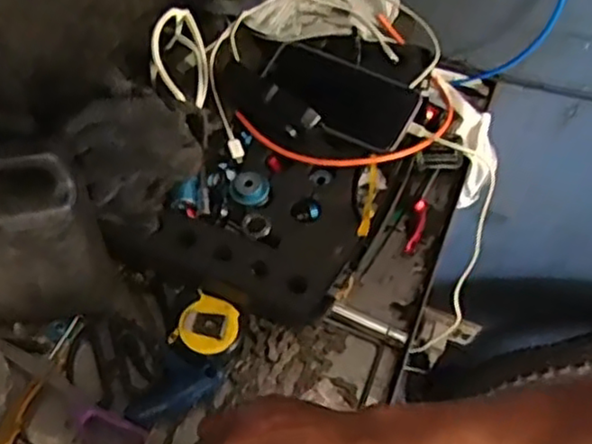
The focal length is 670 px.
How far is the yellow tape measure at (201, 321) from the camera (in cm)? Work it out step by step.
Edges: (179, 315), (238, 341)
Real size ≈ 5.8 cm
Size in pixels = sqrt((238 - 179)^2 + (341 - 315)^2) = 64 px
Distance from the camera = focal length * real size / size in pixels = 670 * 5.8 / 64 = 60.7 cm
